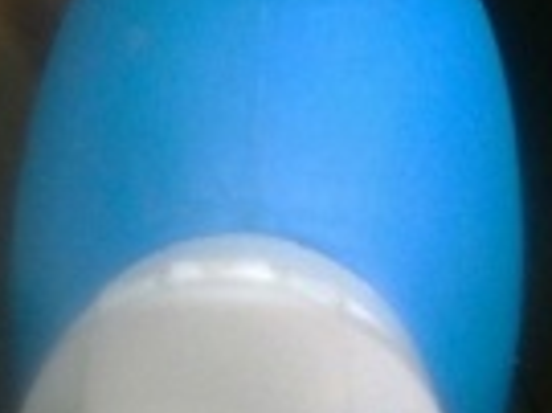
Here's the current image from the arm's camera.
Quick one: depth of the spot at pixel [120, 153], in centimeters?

7.1

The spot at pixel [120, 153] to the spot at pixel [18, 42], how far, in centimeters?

6.7

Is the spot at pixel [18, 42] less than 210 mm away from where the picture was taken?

Yep.

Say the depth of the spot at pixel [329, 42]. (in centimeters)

7.2

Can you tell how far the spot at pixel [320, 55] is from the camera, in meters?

0.071

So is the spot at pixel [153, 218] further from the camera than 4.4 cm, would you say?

Yep.

